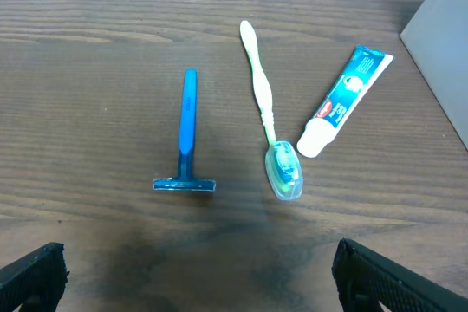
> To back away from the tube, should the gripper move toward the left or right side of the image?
Left.
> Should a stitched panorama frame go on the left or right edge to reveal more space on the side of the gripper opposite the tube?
Left.
